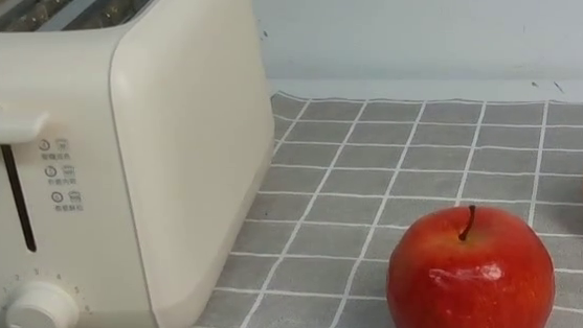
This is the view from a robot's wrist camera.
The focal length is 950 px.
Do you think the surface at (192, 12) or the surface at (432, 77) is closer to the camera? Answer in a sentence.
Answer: Out of the surface at (192, 12) and the surface at (432, 77), closest to the camera is the surface at (192, 12).
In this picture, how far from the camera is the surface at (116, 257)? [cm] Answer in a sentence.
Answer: The surface at (116, 257) sits 45.0 centimetres from the camera.
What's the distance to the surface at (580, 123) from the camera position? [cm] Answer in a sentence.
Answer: The depth of the surface at (580, 123) is 69.3 centimetres.
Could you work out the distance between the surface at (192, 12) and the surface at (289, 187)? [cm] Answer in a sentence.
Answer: The surface at (192, 12) and the surface at (289, 187) are 19.2 centimetres apart.
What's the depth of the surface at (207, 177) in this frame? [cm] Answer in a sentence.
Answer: From where the picture was taken, the surface at (207, 177) is about 50.0 centimetres away.
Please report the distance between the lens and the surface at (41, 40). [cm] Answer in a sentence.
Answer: The camera's distance to the surface at (41, 40) comes out to 44.0 centimetres.
